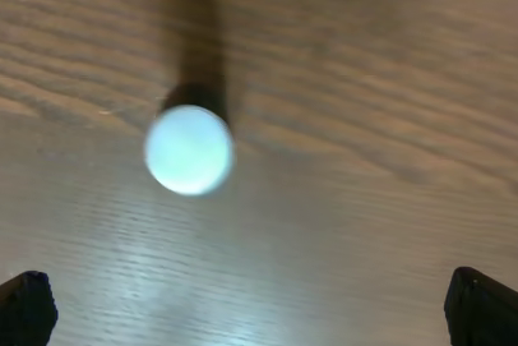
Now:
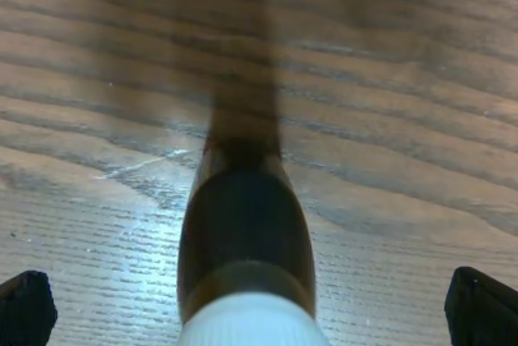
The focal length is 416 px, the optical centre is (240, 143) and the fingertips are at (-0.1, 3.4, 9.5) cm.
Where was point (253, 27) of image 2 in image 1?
[208, 21]
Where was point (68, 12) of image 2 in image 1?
[94, 5]
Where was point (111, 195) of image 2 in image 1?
[111, 125]
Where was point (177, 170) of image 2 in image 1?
[157, 110]
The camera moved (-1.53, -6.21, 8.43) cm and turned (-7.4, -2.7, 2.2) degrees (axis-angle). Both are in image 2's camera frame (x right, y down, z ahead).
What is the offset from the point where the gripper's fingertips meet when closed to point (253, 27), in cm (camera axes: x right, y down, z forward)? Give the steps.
Match in image 1: (208, 21)
Lens distortion: small
Without the rotation = (208, 21) rotated by (7.4, 2.7, -2.2) degrees = (221, -39)
Disparity in y = -39 - 27 = -66 px
Pixels from centre = -39 - 143 = -182 px
Depth = (focal length × move down - pixels from centre × move ahead) / disparity = (416 × (-6.21) - (-182) × 8.43) / (-66) = (-2583.36 - (-1534.26)) / (-66) = -1049.1 / (-66) = 15.9 cm
Right of the camera = (x - centre x) × depth / focal length = (253 - 240) × 15.9 / 416 = 0.5 cm
Down from the camera = (y - centre y) × depth / focal length = (27 - 143) × 15.9 / 416 = -4.4 cm
From the fingertips = (right, down, depth) - fingertips = (0.5, -4.4, 15.9) - (-0.1, 3.4, 9.5) = (0.6, -7.8, 6.4) cm
Between the fingers? no
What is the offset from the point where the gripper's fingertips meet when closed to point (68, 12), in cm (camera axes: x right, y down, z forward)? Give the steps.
Match in image 1: (94, 5)
Lens distortion: small
Without the rotation = (94, 5) rotated by (7.4, 2.7, -2.2) degrees = (102, -49)
Disparity in y = -49 - 12 = -61 px
Pixels from centre = -49 - 143 = -192 px
Depth = (focal length × move down - pixels from centre × move ahead) / disparity = (416 × (-6.21) - (-192) × 8.43) / (-61) = (-2583.36 - (-1618.56)) / (-61) = -964.8 / (-61) = 15.8 cm
Right of the camera = (x - centre x) × depth / focal length = (68 - 240) × 15.8 / 416 = -6.5 cm
Down from the camera = (y - centre y) × depth / focal length = (12 - 143) × 15.8 / 416 = -5.0 cm
From the fingertips = (right, down, depth) - fingertips = (-6.5, -5.0, 15.8) - (-0.1, 3.4, 9.5) = (-6.4, -8.4, 6.3) cm
Between the fingers? no
